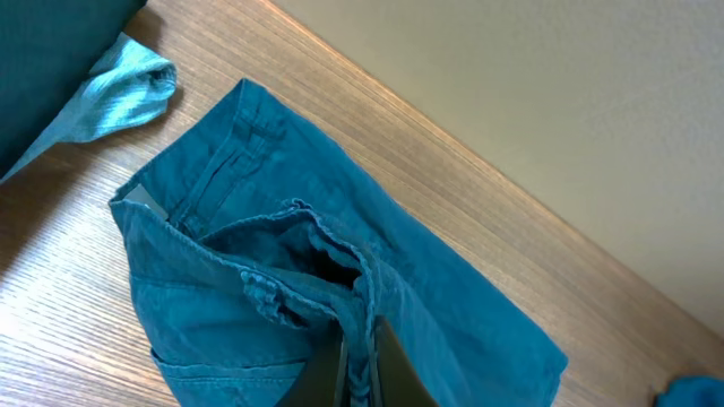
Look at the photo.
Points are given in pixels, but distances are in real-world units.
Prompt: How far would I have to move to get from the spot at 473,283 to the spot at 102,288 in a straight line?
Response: 34.9cm

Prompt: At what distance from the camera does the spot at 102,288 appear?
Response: 25.4cm

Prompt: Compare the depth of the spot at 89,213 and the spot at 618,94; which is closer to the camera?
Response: the spot at 89,213

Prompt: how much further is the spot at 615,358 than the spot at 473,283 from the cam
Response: 10.2cm

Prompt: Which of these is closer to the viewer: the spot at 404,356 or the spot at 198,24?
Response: the spot at 404,356

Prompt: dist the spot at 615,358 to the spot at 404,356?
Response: 60.1cm

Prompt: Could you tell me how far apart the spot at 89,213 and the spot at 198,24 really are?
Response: 20.6cm

